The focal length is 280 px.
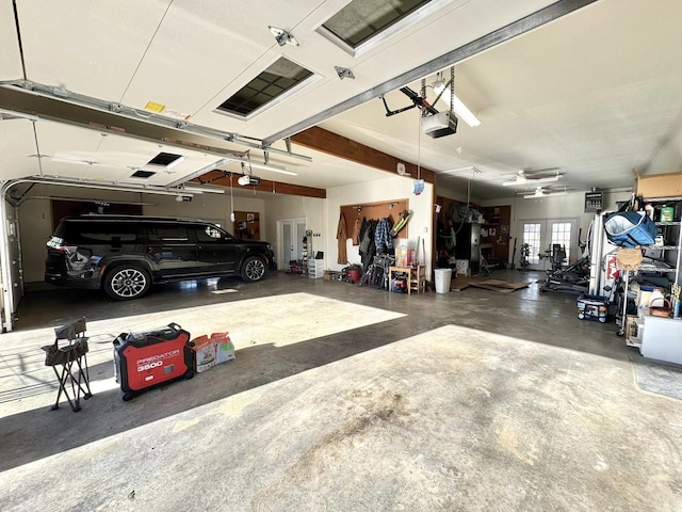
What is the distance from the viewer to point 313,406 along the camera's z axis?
84.4 inches

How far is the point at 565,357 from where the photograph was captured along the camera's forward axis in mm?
2998

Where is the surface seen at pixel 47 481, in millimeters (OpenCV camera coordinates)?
(-1585, 1217, 1515)

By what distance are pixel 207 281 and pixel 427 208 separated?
6376 millimetres

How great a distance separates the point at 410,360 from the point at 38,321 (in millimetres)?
5474

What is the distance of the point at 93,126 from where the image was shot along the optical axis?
8.32ft

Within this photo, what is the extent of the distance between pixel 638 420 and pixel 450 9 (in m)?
2.87

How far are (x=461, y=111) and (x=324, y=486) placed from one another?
3.27 m

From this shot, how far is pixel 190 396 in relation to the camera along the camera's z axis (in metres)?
2.32

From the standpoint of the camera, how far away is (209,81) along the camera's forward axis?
1.80 m

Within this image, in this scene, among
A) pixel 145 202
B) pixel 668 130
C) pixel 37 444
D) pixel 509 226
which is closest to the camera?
pixel 37 444

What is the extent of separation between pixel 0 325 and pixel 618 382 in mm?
7111

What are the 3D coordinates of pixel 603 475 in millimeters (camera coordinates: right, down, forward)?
(1438, 1198, 1535)

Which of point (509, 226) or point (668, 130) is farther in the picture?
point (509, 226)

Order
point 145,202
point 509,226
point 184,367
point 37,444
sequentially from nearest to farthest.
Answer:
point 37,444, point 184,367, point 145,202, point 509,226

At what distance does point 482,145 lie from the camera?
183 inches

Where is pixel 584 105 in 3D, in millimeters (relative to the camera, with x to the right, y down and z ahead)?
(2765, -1712, 3186)

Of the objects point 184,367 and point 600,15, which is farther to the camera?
point 184,367

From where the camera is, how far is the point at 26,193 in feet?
20.4

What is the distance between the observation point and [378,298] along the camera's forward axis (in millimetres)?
5824

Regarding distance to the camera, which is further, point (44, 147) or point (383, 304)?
point (383, 304)

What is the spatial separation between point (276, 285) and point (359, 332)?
159 inches

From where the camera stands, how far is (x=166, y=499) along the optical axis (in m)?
1.39
